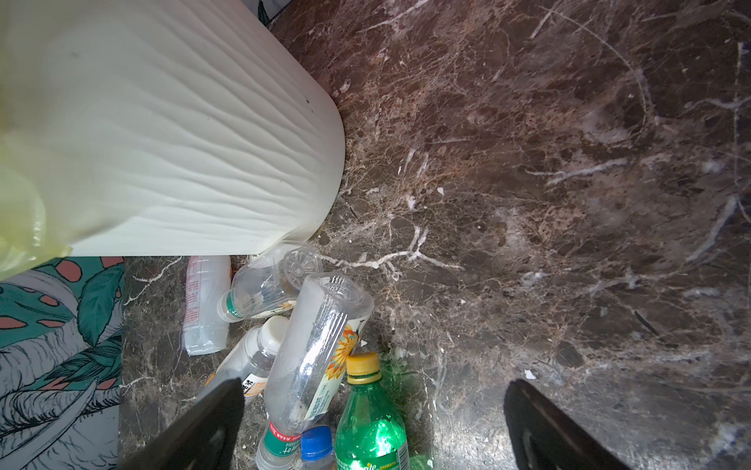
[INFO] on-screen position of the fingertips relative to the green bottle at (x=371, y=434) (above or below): Above.
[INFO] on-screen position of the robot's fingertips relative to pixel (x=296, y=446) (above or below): Above.
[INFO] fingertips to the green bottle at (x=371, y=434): 14.8 cm.
